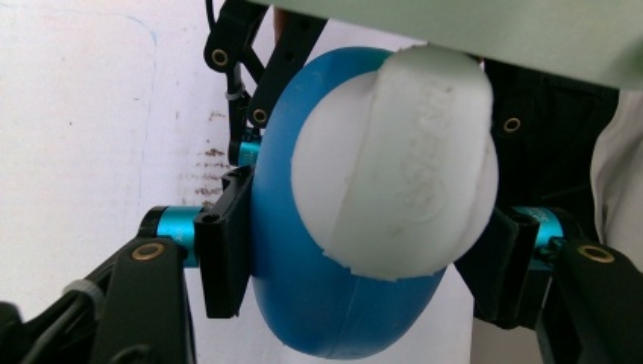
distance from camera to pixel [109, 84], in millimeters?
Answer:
288 millimeters.
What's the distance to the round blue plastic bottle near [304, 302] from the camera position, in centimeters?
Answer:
Estimated at 8.5 centimeters.
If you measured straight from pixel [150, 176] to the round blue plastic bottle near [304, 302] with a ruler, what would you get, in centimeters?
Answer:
Looks like 24.7 centimeters.
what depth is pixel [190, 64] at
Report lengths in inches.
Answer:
Around 11.5 inches.
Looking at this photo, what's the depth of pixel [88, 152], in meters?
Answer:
0.283 meters.
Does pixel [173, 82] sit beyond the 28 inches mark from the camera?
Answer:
no
